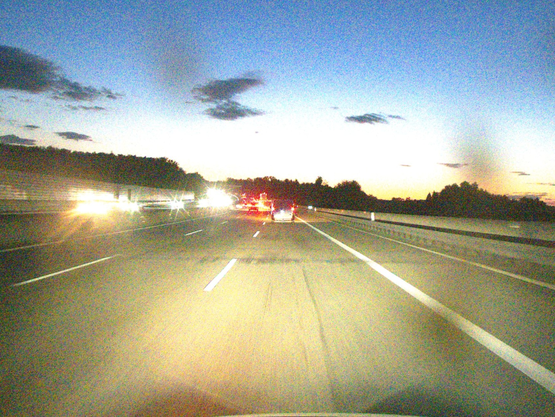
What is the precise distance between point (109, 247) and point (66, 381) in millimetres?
15147

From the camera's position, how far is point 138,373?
206 inches

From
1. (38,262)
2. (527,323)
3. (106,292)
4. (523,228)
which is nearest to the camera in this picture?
(527,323)

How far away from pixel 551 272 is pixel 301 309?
7.37 meters

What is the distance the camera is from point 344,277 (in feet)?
40.7

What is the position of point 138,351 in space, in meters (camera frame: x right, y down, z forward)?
(-1.49, 1.45, 6.07)

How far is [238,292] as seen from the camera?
10244 mm

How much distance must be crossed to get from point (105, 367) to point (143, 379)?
0.54 metres

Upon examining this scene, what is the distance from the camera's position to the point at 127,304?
8836 millimetres

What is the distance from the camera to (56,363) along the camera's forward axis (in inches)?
217

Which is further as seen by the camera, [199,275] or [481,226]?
[481,226]

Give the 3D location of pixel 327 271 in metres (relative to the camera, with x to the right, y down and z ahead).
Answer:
(1.22, 1.46, 13.68)

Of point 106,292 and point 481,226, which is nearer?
point 106,292

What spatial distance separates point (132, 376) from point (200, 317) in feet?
8.92

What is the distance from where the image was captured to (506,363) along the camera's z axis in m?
5.58

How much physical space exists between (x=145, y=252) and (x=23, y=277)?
20.5 ft

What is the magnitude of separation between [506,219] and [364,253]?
4761mm

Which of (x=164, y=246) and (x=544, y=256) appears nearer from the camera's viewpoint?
(x=544, y=256)

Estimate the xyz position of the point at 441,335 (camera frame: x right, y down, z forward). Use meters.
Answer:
(2.03, 1.50, 6.89)

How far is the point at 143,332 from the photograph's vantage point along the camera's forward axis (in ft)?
22.7

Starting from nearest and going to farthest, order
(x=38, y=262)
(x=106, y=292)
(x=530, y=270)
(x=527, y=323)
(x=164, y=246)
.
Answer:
(x=527, y=323), (x=106, y=292), (x=530, y=270), (x=38, y=262), (x=164, y=246)

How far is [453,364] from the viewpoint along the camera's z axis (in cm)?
562

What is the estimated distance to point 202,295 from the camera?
9.69 meters
